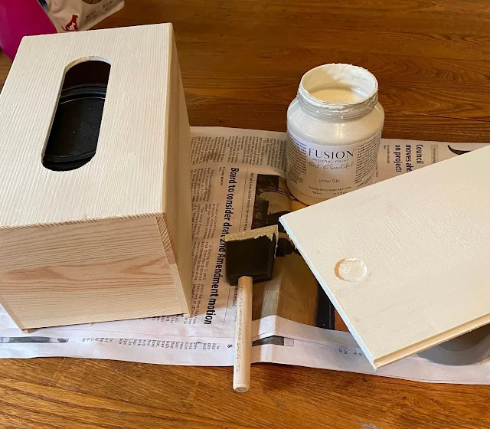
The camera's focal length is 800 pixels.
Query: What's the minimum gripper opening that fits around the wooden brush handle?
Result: 0.5 in.
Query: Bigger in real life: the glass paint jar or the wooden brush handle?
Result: The glass paint jar.
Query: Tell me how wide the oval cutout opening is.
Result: 1.5 in.
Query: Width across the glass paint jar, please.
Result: 3.3 in.
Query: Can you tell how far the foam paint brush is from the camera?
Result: 26.7 in.
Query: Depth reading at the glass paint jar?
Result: 27.3 in.
